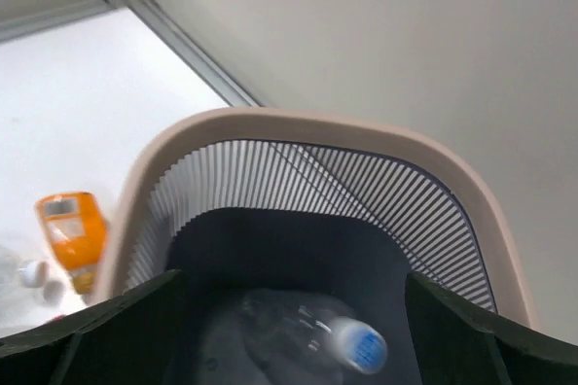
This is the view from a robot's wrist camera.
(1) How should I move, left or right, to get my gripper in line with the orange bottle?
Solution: Left
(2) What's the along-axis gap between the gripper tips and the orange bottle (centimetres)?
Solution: 21.0 cm
